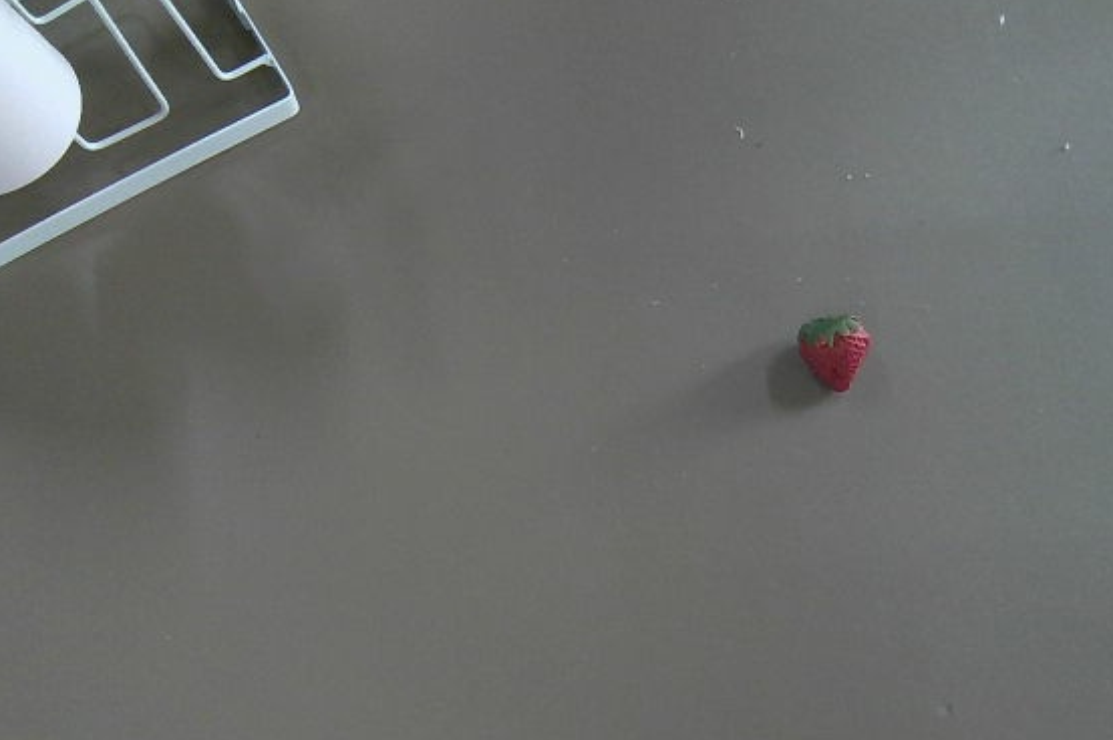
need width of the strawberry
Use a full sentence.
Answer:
Edge to edge, the strawberry spans 3.0 centimetres.
